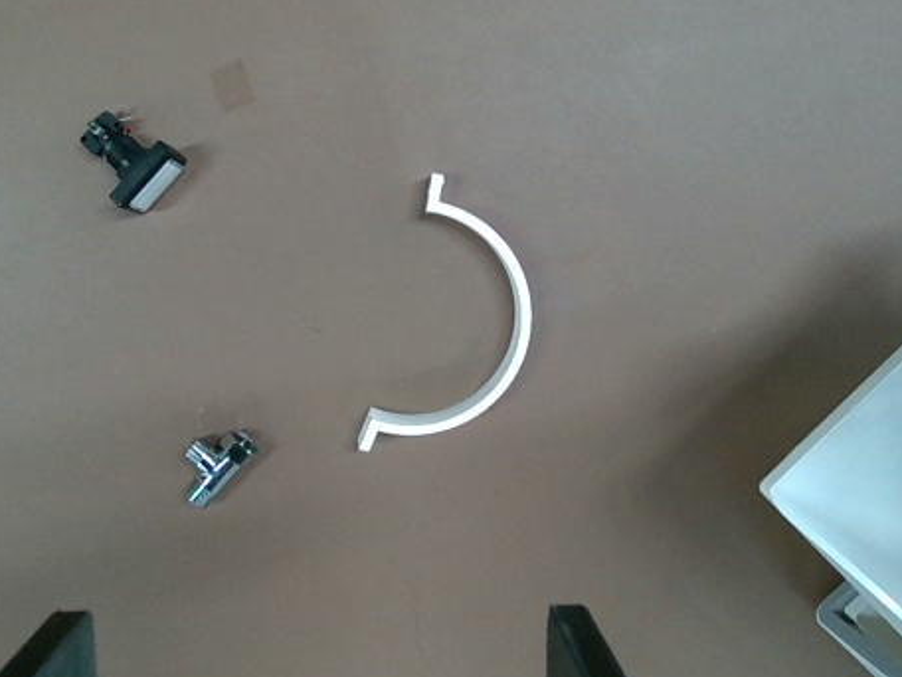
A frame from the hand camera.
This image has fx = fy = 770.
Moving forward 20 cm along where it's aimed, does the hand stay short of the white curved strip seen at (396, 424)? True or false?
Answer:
true
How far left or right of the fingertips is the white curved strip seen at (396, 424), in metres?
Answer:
Probably 0.025 m right.
